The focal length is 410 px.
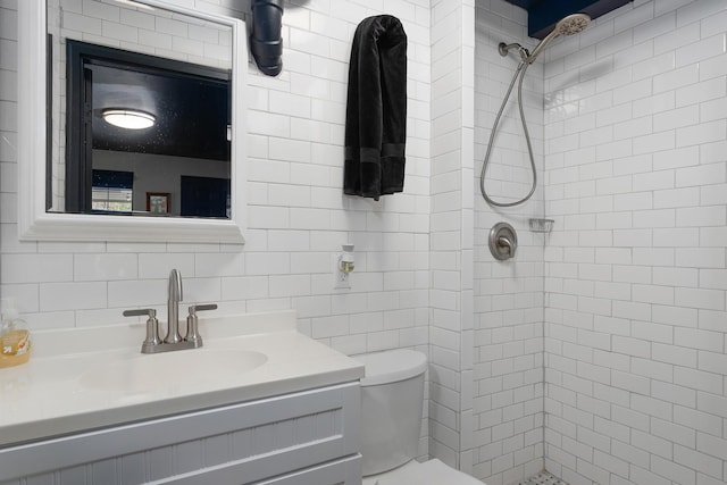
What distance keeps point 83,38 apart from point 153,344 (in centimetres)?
95

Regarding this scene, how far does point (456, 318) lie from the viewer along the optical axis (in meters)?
1.78

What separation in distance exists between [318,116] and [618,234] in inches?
59.0

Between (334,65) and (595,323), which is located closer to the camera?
(334,65)

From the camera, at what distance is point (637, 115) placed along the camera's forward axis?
1.90 metres

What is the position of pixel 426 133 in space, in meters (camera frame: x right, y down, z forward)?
(0.29, -0.51, 1.92)

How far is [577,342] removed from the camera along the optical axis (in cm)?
212

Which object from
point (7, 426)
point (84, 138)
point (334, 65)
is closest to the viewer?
point (7, 426)

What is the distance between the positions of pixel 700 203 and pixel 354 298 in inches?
57.5

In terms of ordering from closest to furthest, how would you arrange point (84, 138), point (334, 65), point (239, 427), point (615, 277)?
point (239, 427), point (84, 138), point (334, 65), point (615, 277)

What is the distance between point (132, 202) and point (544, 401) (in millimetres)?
2217

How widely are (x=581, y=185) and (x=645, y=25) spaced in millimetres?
754

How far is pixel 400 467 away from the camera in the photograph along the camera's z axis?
156 cm

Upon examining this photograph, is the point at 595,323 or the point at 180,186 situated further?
the point at 595,323

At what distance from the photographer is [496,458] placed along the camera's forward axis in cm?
208

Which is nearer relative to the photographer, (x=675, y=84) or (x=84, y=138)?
(x=84, y=138)

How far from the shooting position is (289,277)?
5.18 feet

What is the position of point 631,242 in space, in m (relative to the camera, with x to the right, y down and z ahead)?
(1.24, 0.00, 1.91)

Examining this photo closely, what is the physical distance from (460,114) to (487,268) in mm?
776

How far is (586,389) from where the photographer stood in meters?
2.07

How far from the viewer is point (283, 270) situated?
1565mm

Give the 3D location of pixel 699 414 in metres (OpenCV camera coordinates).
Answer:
(1.37, 0.70, 1.68)

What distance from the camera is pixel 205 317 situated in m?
1.41
